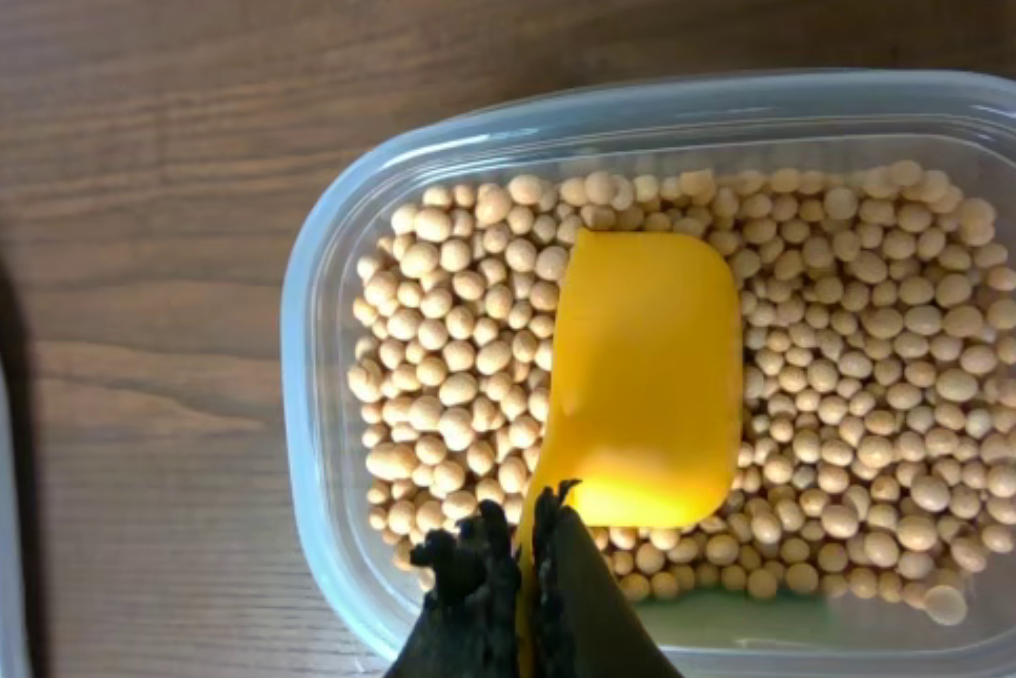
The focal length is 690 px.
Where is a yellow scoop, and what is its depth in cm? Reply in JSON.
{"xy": [644, 388], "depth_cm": 12.4}
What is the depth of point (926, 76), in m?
0.12
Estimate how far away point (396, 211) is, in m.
0.14
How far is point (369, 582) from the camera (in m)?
0.15
